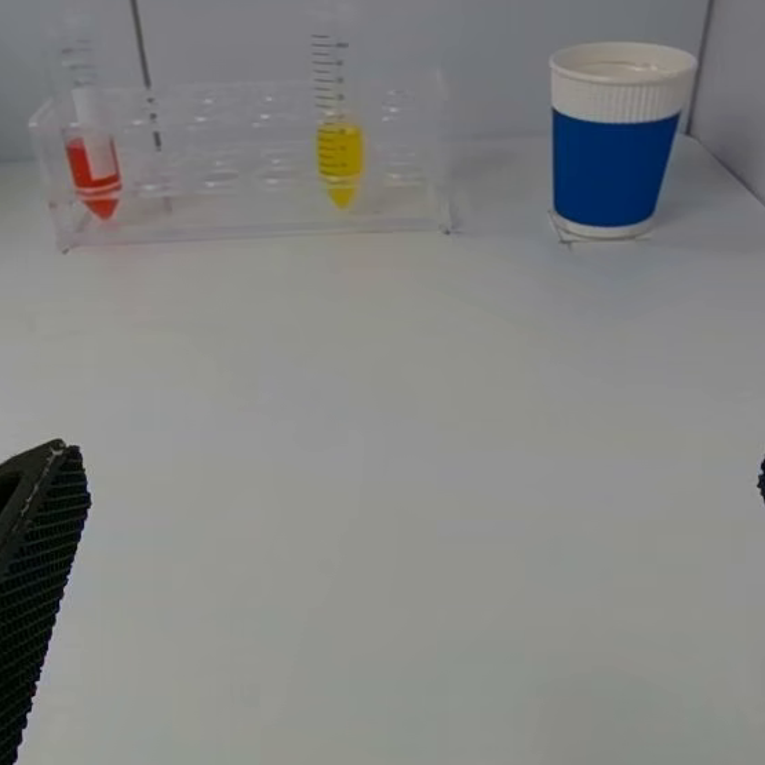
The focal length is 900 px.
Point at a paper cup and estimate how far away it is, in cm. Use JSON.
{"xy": [620, 82], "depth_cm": 45.2}
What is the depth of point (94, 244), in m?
0.541
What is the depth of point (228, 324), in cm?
45.5
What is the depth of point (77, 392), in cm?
41.0
